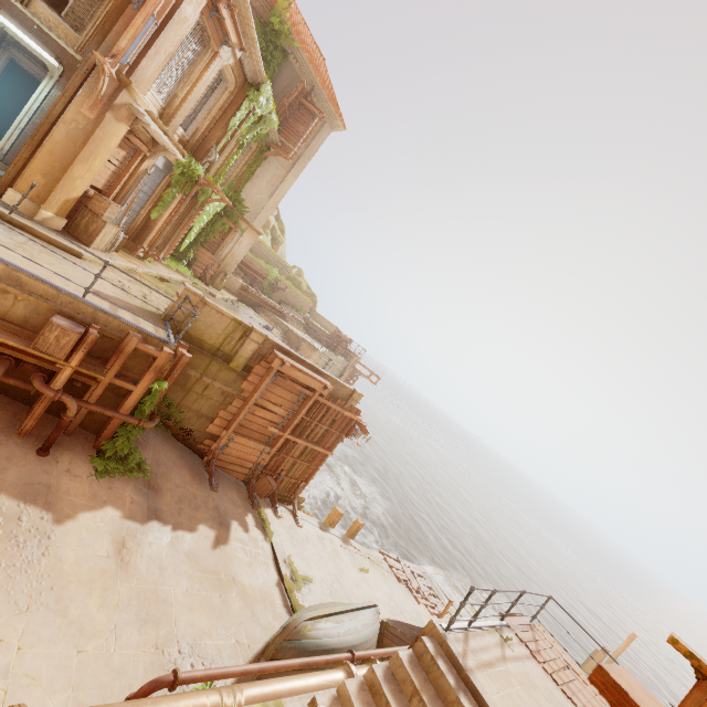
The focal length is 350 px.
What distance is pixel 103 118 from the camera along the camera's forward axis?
939 centimetres

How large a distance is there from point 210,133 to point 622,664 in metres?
59.8

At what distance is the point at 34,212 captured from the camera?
9414 millimetres

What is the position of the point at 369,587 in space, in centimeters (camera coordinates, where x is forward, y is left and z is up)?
(1478, -67, -977)

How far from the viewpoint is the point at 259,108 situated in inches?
611

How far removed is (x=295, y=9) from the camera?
1888 centimetres

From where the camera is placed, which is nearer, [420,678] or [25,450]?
[420,678]

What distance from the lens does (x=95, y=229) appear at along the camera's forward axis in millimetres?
10883

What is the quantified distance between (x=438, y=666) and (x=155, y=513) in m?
6.98

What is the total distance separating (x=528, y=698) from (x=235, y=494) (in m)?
9.26

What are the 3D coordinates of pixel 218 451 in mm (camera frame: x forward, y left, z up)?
(12023, 4603, -3325)

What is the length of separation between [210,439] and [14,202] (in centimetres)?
844

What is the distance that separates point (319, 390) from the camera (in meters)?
13.0

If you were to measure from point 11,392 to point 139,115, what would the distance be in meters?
8.11

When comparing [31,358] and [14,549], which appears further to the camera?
[31,358]

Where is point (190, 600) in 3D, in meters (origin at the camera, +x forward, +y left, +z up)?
(7.57, 3.49, -5.28)

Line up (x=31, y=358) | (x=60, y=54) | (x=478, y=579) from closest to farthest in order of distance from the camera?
(x=31, y=358), (x=60, y=54), (x=478, y=579)

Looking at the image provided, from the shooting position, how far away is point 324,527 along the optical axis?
15.9 m

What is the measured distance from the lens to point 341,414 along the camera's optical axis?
14609mm

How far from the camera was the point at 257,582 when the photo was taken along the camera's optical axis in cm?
942

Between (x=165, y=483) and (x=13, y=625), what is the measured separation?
453cm

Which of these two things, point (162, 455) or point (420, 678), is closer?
point (420, 678)

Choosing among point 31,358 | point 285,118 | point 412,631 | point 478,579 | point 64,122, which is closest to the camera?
point 31,358
